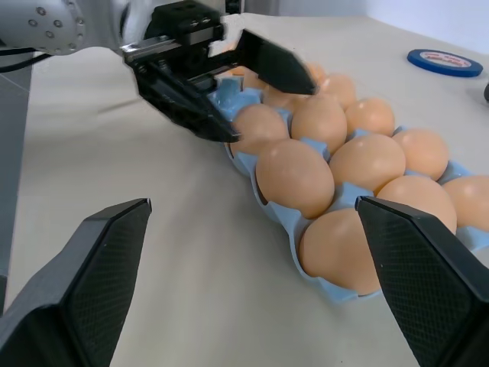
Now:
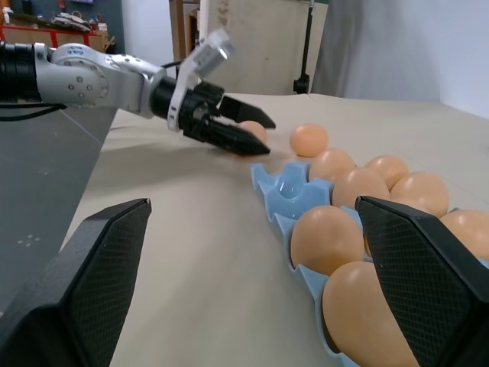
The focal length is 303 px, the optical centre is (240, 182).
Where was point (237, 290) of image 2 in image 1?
[189, 183]
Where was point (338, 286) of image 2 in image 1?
[265, 158]
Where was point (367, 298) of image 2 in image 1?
[285, 162]
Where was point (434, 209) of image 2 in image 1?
[345, 104]
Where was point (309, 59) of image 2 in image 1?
out of view
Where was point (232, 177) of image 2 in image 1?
hidden
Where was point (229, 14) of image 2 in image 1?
out of view
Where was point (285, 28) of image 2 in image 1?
out of view
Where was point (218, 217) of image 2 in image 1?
[165, 131]
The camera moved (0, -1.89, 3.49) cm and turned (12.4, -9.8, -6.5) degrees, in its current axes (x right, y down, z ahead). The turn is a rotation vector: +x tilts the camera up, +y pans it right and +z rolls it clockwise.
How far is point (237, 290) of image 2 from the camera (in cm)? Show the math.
Same point in image 1: (189, 183)
Lens distortion: small
Without the rotation = (189, 183) rotated by (-12.4, 9.8, 6.5) degrees = (237, 246)
Shift in y = 246 − 290 = -44 px
Pixels from centre = 246 − 182 = 64 px
Depth = (focal length × move down − pixels from centre × move ahead) / shift = (303 × (-1.89) − 64 × 3.49) / (-44) = (-572.67 − 223.36) / (-44) = -796.03 / (-44) = 18.1 cm
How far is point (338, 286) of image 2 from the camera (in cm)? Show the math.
Same point in image 1: (265, 158)
Lens distortion: small
Without the rotation = (265, 158) rotated by (-12.4, 9.8, 6.5) degrees = (318, 230)
Shift in y = 230 − 286 = -56 px
Pixels from centre = 230 − 182 = 48 px
Depth = (focal length × move down − pixels from centre × move ahead) / shift = (303 × (-1.89) − 48 × 3.49) / (-56) = (-572.67 − 167.52) / (-56) = -740.19 / (-56) = 13.2 cm
